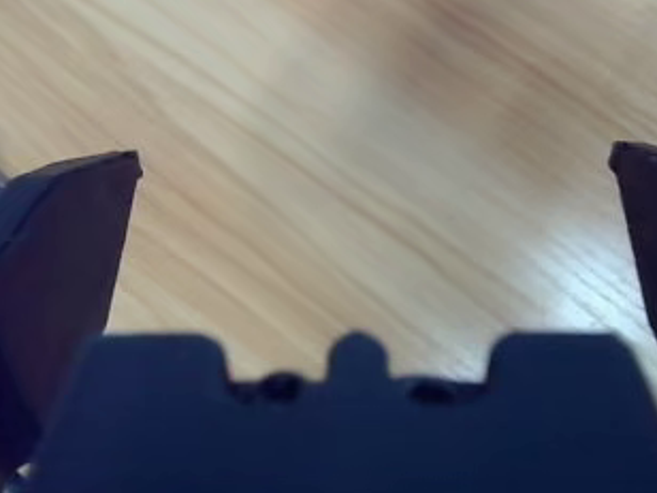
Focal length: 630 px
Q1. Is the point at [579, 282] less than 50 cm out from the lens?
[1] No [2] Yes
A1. 2

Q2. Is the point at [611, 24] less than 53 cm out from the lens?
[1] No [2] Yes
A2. 2

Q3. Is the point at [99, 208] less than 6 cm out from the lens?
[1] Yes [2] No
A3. 2

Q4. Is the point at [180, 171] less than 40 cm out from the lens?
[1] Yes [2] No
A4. 1

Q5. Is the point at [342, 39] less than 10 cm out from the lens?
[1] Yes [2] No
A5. 2

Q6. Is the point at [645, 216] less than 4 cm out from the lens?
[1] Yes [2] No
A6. 2

